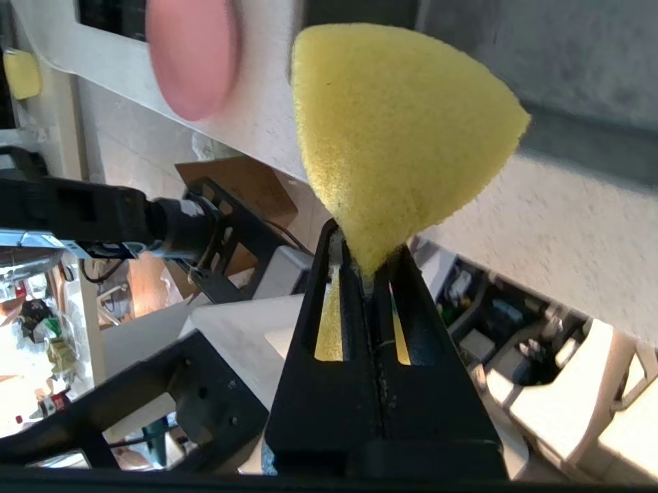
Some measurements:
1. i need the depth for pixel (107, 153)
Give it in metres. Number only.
3.14
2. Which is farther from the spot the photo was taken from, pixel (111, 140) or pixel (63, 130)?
pixel (111, 140)
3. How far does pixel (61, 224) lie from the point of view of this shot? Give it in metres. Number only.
0.48
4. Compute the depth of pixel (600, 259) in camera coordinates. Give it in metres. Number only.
0.32
